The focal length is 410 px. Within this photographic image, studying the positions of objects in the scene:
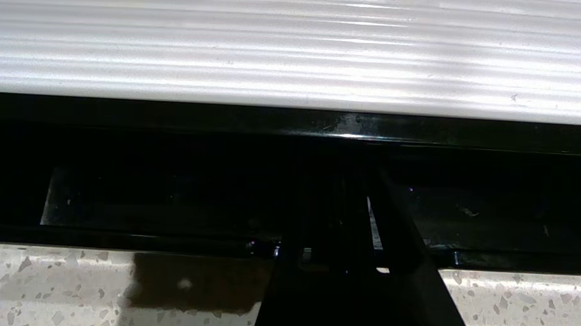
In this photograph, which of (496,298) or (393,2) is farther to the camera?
(496,298)

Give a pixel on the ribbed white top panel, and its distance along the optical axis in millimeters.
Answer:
[307,21], 98 millimeters

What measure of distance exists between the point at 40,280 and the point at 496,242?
161mm

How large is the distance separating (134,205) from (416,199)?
10.0 centimetres

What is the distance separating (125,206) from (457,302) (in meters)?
0.121

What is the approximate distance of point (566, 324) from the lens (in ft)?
0.459

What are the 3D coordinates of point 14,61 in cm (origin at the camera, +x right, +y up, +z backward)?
(-6.2, 2.3, -9.6)

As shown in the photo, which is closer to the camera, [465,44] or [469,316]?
[465,44]

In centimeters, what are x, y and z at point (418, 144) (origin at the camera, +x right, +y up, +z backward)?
(2.8, 0.4, -8.9)

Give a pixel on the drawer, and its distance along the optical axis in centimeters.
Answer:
(155,198), 14.8 centimeters

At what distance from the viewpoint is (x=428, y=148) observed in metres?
0.090

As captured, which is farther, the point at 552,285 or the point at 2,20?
the point at 552,285

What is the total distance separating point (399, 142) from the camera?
89mm

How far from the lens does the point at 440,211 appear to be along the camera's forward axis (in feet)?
0.483

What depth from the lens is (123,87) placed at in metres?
0.093

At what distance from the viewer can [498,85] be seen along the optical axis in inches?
3.62

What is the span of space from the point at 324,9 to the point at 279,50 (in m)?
0.016

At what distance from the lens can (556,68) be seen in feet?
0.307

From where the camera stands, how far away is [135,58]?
9.5 cm
